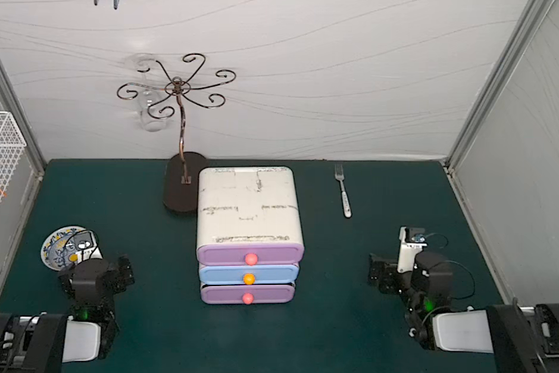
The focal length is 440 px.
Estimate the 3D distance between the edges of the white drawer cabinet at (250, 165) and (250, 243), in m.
0.178
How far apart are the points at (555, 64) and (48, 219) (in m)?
1.204
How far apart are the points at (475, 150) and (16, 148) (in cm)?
114.6
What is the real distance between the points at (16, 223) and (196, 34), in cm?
67.8
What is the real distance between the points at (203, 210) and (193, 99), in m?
0.237
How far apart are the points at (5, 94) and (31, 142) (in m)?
0.154
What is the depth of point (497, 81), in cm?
104.6
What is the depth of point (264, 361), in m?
0.886
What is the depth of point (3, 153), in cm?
74.3
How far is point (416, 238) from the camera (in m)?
0.841
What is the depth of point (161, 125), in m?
1.104
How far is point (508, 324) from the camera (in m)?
0.507
